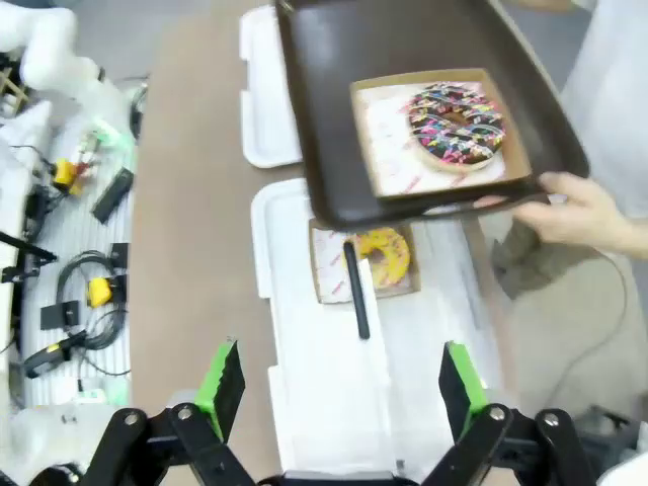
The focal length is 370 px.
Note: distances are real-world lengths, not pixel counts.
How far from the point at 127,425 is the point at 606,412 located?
5.184 feet

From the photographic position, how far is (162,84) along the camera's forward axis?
72.9cm

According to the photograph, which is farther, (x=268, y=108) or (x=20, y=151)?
(x=20, y=151)

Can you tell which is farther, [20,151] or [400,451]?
[20,151]

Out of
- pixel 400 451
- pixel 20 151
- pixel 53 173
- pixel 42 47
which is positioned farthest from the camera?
pixel 20 151

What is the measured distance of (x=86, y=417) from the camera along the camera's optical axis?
0.554 meters

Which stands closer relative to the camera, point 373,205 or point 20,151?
point 373,205

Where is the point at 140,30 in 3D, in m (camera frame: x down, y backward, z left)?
(-1.654, -2.153, 1.383)

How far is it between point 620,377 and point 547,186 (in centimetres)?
144.7

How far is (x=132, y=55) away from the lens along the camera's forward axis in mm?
2066

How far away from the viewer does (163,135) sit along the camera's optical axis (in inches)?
26.67

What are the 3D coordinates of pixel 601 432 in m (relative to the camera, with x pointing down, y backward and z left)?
(0.707, -1.012, -1.082)

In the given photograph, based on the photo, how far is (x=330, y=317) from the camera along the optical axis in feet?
1.703

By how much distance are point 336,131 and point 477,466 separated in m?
0.373

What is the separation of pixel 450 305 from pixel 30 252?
0.844 meters

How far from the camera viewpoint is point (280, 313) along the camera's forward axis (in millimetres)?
529

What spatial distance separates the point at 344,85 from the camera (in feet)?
1.347

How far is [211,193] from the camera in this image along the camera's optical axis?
2.022ft

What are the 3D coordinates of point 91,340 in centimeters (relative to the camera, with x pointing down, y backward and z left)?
(20.2, -70.5, 53.2)

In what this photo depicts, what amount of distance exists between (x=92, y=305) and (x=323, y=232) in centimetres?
57.4

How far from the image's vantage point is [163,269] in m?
0.585

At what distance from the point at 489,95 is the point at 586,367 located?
138.8 cm

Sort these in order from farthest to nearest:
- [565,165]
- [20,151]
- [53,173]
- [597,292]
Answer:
[597,292]
[20,151]
[53,173]
[565,165]
